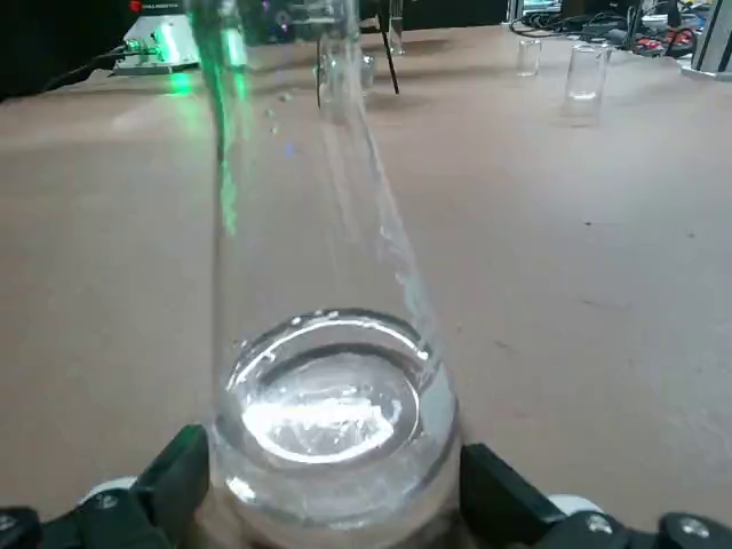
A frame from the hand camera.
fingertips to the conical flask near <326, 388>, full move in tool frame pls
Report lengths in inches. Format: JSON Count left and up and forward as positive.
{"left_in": 0.2, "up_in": 0.5, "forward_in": 0.3}
